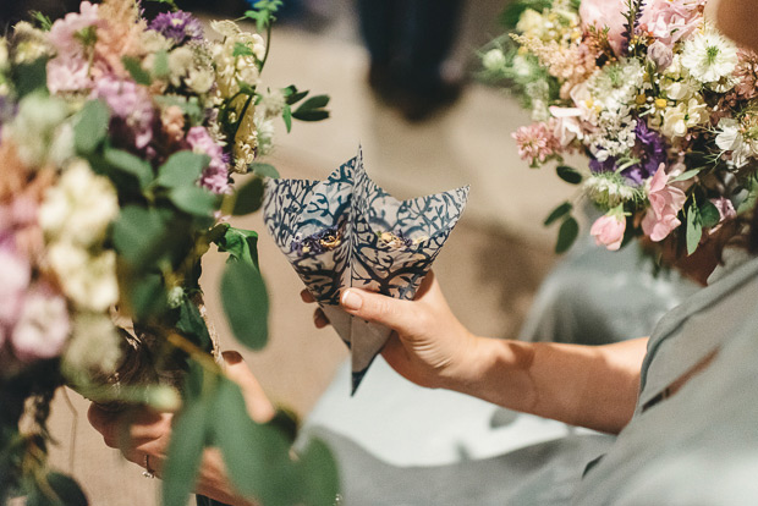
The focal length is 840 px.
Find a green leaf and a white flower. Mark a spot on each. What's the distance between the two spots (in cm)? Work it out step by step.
Green leaf: at (246, 303), depth: about 48.0 cm
White flower: at (78, 205), depth: about 46.6 cm
Offset across the image: about 10.6 cm
Depth offset = 48.0 - 46.6 = 1.4 cm
Distance = sqrt(offset across the image^2 + depth offset^2) = sqrt(10.6^2 + 1.4^2) = 10.7 cm
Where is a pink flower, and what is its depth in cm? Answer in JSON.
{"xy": [40, 325], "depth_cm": 46.3}
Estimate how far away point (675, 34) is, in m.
0.719
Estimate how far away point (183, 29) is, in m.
0.584
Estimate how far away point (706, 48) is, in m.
0.691
